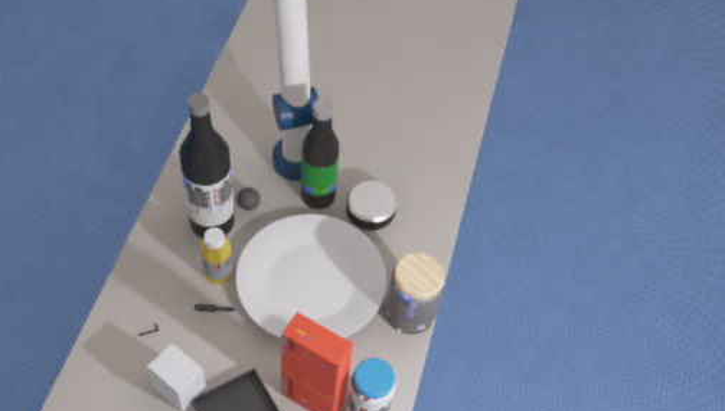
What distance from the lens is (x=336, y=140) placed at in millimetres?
1427

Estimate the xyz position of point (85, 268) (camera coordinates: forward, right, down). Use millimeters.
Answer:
(2172, -677, 155)

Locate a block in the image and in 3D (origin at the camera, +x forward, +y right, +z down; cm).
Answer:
(176,377), at (126.3, -26.4, 24.4)

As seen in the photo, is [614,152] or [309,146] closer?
[309,146]

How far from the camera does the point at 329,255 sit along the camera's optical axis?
1479 mm

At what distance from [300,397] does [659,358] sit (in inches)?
45.99

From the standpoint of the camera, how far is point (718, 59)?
108.38 inches

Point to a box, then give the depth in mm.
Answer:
[314, 367], 1193 mm

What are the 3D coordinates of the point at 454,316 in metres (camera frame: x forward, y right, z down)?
(2.175, 0.223, 0.269)

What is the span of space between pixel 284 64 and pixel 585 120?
4.596 ft

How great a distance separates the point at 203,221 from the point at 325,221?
202 mm

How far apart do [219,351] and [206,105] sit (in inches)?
14.95

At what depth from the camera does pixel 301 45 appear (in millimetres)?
1372

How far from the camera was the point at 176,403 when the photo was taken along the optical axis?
50.96 inches

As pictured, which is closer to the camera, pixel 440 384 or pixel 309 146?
pixel 309 146

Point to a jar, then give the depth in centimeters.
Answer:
(414,293), 130.9 centimeters

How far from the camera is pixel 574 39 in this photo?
2759mm

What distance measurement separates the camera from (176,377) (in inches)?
49.72

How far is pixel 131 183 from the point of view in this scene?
7.641ft
